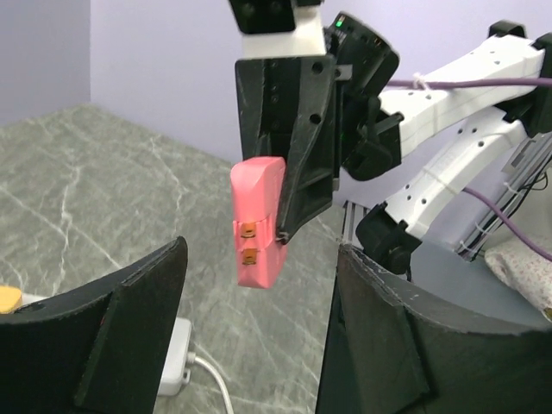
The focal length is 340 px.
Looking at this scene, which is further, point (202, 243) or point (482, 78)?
point (202, 243)

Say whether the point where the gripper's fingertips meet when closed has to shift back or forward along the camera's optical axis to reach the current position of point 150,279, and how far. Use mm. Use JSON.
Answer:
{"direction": "back", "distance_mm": 43}

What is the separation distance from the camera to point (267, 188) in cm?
16.5

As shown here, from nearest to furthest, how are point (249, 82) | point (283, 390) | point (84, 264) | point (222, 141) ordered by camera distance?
point (249, 82) < point (283, 390) < point (84, 264) < point (222, 141)

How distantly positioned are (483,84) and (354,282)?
1.119 ft

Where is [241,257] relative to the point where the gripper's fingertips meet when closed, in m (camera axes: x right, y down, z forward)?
(-0.010, 0.006, 0.015)

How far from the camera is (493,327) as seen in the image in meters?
0.060

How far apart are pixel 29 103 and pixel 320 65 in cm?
74.2

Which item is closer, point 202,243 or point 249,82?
point 249,82

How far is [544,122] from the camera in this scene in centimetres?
40.2

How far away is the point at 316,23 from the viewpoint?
8.93 inches

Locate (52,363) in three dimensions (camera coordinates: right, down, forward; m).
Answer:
(-0.040, 0.028, 0.061)

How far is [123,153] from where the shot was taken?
0.710 meters

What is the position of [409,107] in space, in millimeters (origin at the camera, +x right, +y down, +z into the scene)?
(139, -106, 348)

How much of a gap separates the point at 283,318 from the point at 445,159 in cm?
31.7

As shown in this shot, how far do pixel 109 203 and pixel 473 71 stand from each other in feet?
1.811

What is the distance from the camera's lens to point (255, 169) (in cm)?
15.8

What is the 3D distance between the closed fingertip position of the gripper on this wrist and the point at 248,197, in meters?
0.024

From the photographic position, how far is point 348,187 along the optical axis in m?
0.822

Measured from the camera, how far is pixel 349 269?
12.6 cm

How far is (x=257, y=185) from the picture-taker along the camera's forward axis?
0.155 meters

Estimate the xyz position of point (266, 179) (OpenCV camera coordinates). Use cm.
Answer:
(-0.4, -1.4, 16.1)

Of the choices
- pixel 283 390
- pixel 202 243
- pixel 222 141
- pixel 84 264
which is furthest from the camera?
pixel 222 141

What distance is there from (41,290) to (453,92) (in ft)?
1.714

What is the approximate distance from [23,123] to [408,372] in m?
0.847

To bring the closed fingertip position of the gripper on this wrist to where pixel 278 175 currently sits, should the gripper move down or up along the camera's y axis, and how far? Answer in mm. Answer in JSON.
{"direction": "up", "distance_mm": 36}

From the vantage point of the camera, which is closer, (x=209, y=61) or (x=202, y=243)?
(x=202, y=243)
